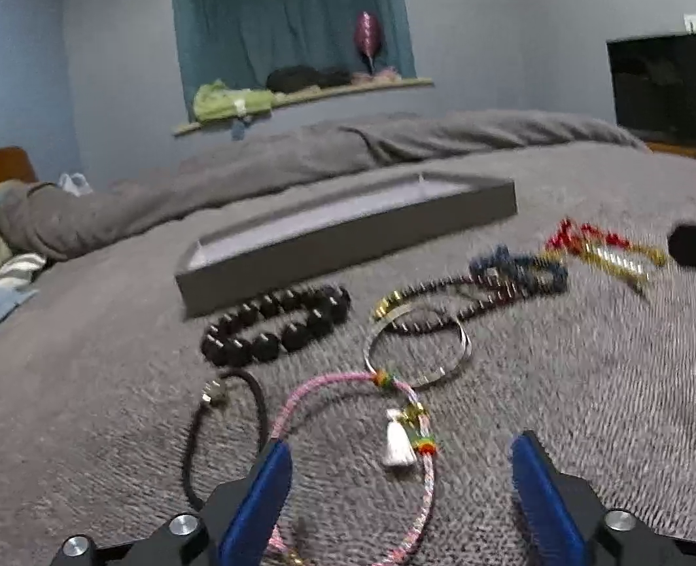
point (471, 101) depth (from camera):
245cm.
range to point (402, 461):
13cm.
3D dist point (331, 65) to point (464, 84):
102cm.
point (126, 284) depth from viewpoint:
48cm.
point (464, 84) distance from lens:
241cm.
